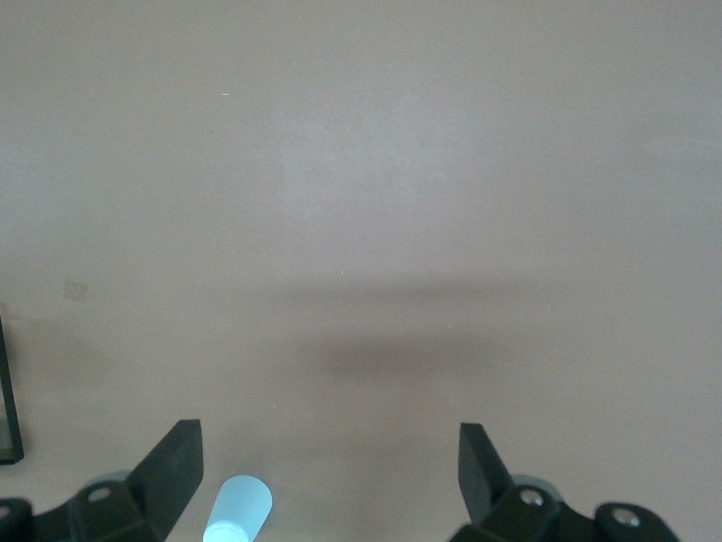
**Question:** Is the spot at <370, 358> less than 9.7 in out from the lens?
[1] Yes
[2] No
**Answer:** [2] No

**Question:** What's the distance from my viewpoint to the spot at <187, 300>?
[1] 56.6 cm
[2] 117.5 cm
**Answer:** [1] 56.6 cm

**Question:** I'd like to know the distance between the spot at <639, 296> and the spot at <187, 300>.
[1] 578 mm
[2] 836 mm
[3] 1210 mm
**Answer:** [1] 578 mm

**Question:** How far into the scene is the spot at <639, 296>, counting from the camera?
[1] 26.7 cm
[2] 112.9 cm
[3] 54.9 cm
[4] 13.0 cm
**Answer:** [3] 54.9 cm

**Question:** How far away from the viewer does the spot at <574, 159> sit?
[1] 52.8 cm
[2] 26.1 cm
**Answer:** [1] 52.8 cm

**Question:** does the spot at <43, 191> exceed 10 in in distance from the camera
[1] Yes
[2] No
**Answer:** [1] Yes

